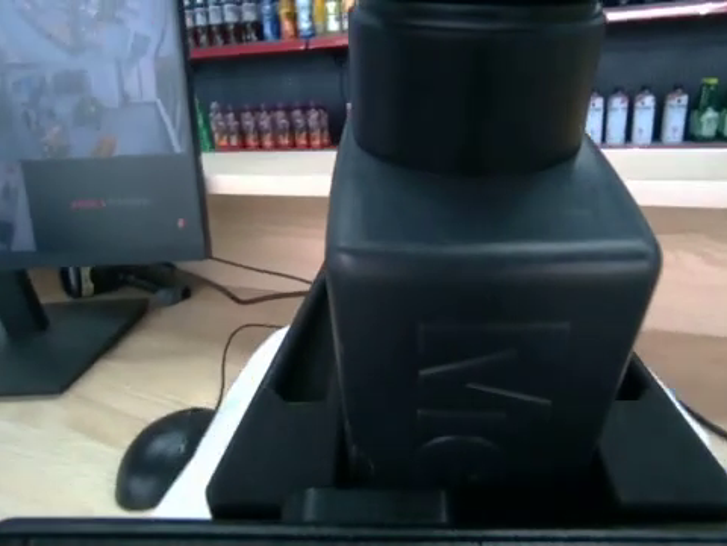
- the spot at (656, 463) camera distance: 7 centimeters
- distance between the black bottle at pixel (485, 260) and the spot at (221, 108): 211 centimeters
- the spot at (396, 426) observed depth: 6 centimeters
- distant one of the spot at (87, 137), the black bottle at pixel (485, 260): The spot at (87, 137)
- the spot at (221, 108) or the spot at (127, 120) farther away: The spot at (221, 108)
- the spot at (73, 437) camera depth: 42 centimeters
